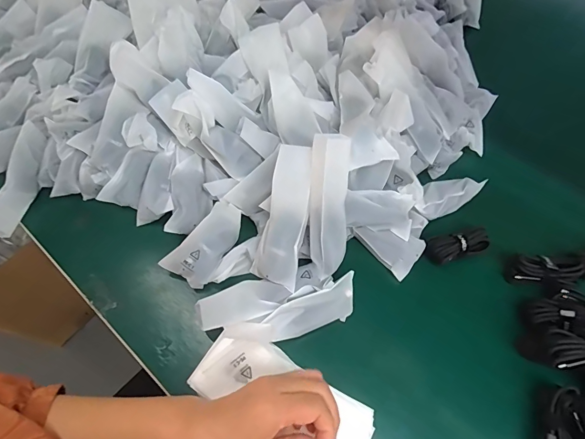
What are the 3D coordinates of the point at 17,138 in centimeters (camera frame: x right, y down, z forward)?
(-36.0, -10.6, 46.9)

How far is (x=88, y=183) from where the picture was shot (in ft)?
1.518

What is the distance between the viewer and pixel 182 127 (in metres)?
0.433

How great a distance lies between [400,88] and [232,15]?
240 millimetres

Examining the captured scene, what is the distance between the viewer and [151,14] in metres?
0.459

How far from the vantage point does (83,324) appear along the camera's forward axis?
1106mm

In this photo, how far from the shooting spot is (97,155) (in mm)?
457

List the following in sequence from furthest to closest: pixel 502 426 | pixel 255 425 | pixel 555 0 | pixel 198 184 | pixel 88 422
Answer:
pixel 555 0, pixel 198 184, pixel 502 426, pixel 88 422, pixel 255 425

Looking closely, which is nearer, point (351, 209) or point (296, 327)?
point (296, 327)

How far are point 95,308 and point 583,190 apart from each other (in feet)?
2.118

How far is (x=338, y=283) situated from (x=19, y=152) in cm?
43.8

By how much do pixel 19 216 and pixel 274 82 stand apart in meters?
0.362

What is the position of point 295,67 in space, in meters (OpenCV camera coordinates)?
(0.003, -0.197, 0.473)

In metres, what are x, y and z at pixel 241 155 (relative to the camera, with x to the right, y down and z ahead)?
(-0.063, -0.079, 0.446)

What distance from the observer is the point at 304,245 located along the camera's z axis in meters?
0.419

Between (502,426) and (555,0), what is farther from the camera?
(555,0)

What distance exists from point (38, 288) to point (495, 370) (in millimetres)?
952

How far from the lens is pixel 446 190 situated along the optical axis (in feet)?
1.498

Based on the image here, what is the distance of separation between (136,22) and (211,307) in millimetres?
367

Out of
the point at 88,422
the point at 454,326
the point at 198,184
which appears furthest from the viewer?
the point at 198,184

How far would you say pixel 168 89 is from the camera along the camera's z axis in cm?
45.3

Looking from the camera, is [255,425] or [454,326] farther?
[454,326]

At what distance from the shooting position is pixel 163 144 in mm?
477
